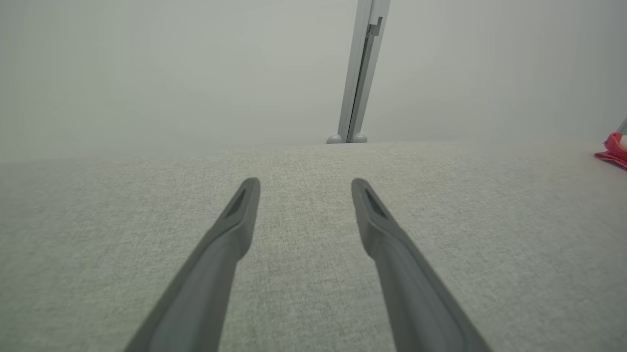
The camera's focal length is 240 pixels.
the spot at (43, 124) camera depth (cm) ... 45.0
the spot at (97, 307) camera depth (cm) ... 11.1
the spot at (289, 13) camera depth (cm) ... 44.8
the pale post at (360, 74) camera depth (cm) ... 55.8
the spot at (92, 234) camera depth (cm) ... 15.0
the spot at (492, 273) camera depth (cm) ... 14.0
